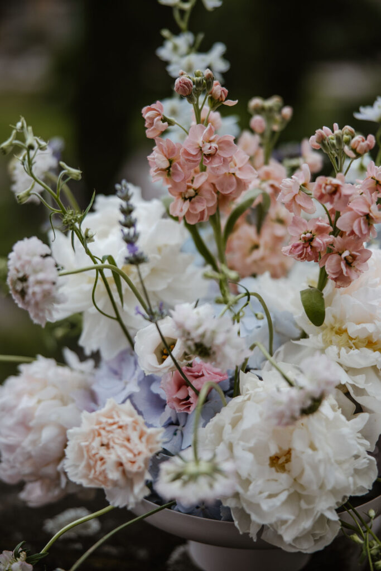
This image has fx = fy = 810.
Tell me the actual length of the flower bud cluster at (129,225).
55 mm
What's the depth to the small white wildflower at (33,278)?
499 mm
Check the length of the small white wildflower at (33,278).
55 mm
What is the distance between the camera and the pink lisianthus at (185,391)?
574 mm
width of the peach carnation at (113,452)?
73 mm
